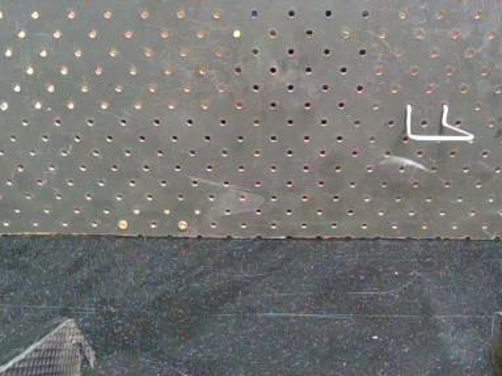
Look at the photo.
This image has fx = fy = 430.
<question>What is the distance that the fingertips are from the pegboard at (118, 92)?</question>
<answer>27.7 centimeters</answer>
